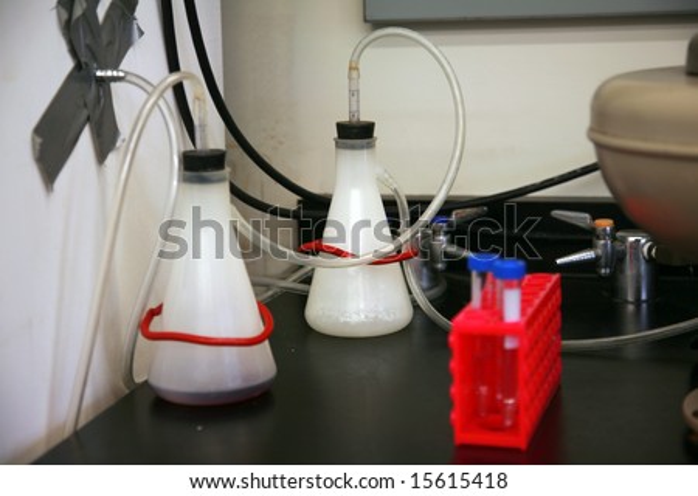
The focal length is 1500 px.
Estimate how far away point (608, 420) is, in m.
1.29
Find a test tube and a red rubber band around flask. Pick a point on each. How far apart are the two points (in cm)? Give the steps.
Test tube: pixel (509, 341), depth ≈ 120.5 cm
Red rubber band around flask: pixel (205, 338), depth ≈ 129.6 cm
Difference across the image ≈ 25.4 cm
Depth difference = 129.6 - 120.5 = 9.1 cm
Distance = √(difference across the image² + depth difference²) = √(25.4² + 9.1²) = 27.0 cm
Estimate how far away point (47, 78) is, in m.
1.30
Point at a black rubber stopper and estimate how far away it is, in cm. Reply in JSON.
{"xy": [203, 160], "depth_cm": 129.8}
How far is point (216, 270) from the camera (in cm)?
132.5
